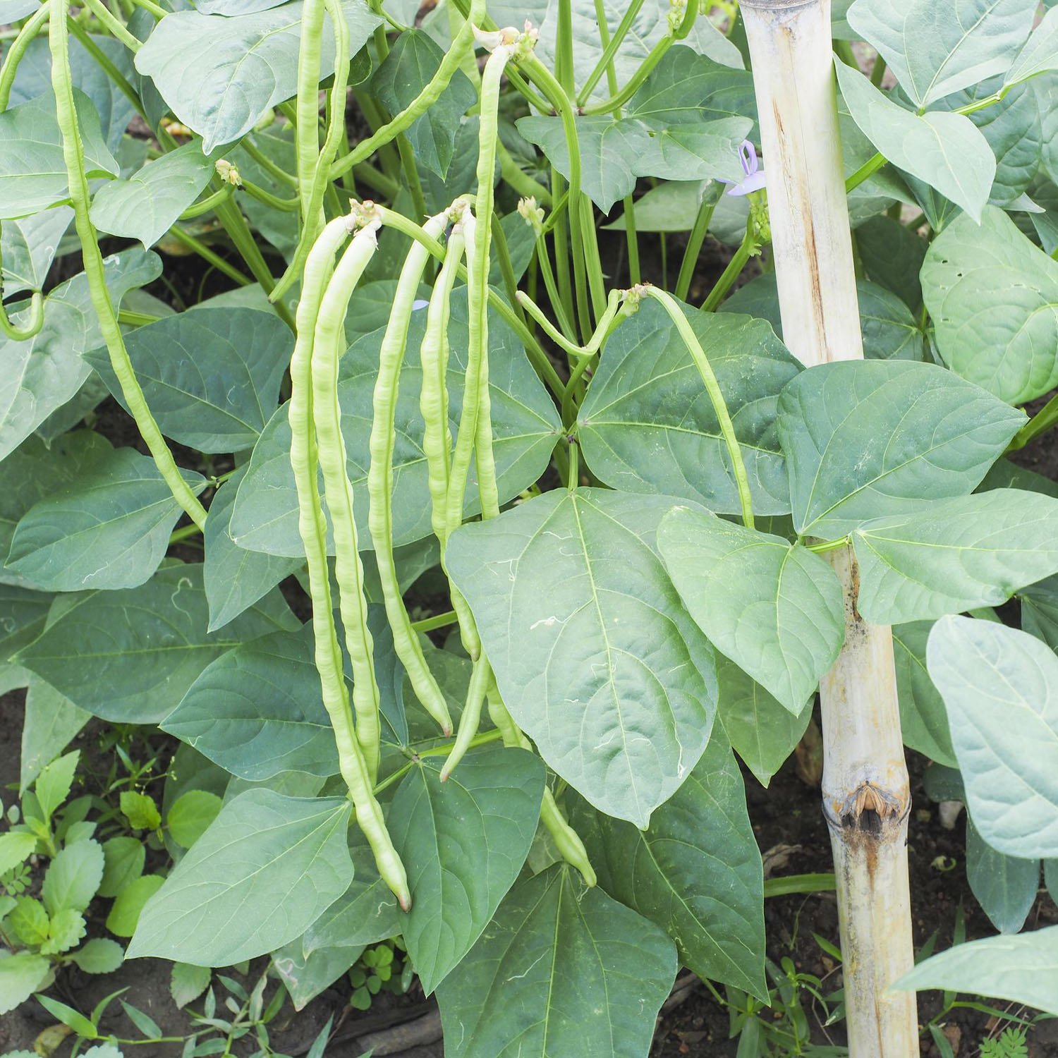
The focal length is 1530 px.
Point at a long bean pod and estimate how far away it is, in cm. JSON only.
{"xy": [478, 372], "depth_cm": 52.8}
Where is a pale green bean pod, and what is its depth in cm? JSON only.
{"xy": [321, 571], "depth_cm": 53.4}
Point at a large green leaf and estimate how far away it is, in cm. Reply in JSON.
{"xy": [590, 641], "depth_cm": 53.1}
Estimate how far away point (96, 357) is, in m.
0.651
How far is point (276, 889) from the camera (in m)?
0.554
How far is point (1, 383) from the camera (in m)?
0.661
